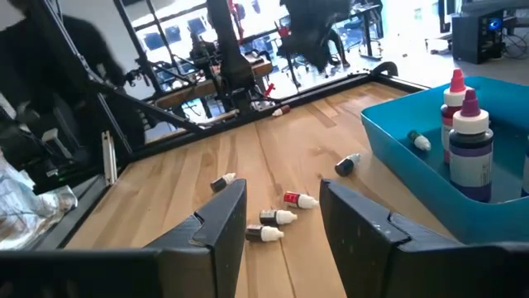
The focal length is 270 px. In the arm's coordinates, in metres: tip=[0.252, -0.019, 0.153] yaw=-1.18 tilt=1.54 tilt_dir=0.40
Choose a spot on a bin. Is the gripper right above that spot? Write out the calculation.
Bin: at (413, 171)
Where the gripper would land: below the image
Gap right in the image ≈ 0.118 m
Gap up in the image ≈ 0.166 m
Image right, in the arm's axes = (cos(yaw), sin(yaw)) = (cos(-1.18), sin(-1.18)) = (0.381, -0.925)
Image up, in the arm's axes = (-sin(yaw), cos(yaw)) = (0.925, 0.381)
Move = gap right × image right + gap up × image up = 0.118 × (0.381, -0.925) + 0.166 × (0.925, 0.381) = (0.199, -0.046) m
Target = tip + move = (0.252, -0.019) + (0.199, -0.046) = (0.451, -0.065) m
Distance to move = √(0.199² + (-0.046)²) = 0.204 m
Lined up (within 0.02 m)? 0.204 ≥ 0.02, so no
